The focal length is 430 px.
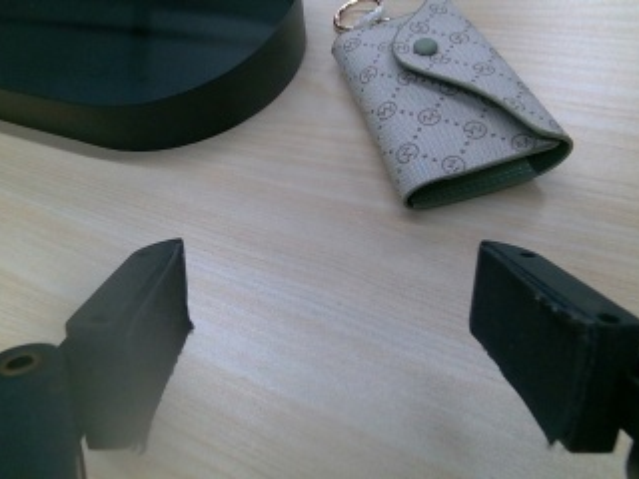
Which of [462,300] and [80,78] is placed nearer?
[462,300]

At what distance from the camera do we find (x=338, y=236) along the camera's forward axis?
0.172 meters

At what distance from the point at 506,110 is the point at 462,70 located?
0.079 ft

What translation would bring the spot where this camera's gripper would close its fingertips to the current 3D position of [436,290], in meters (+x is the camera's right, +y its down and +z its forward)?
(0.040, 0.010, 0.044)

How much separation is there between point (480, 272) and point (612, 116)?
14.3cm

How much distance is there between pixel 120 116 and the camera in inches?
7.47

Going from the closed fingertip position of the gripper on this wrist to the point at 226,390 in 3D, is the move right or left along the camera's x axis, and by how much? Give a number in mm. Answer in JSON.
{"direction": "left", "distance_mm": 33}

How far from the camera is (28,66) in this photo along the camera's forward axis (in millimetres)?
258

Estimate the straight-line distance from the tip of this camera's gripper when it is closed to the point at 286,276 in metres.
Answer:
0.054

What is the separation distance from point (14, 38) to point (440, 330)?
32.3cm

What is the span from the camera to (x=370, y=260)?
165mm

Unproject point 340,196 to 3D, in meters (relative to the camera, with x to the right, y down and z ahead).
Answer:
(0.008, -0.018, 0.182)

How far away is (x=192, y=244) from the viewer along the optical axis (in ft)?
0.579

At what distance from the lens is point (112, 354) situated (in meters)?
0.066

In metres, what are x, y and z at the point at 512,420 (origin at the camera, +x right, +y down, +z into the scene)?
(0.057, 0.054, 0.132)

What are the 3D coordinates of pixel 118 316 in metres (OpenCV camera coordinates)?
(-0.033, 0.013, 0.069)

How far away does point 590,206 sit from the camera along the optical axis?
16.9 cm

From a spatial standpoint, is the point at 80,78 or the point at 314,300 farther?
the point at 80,78

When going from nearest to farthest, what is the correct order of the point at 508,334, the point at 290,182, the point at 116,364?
the point at 116,364 < the point at 508,334 < the point at 290,182

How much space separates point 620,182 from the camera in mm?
174

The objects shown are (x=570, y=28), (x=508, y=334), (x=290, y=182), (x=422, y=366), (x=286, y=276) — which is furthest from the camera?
(x=570, y=28)

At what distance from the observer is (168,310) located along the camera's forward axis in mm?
89

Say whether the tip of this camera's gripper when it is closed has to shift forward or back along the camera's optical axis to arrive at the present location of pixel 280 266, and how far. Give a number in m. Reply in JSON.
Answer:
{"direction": "forward", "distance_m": 0.055}

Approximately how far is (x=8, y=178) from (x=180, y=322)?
174 mm

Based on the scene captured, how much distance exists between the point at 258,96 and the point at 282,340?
0.394 feet

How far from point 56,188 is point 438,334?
0.605ft

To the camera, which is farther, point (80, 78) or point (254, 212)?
point (80, 78)
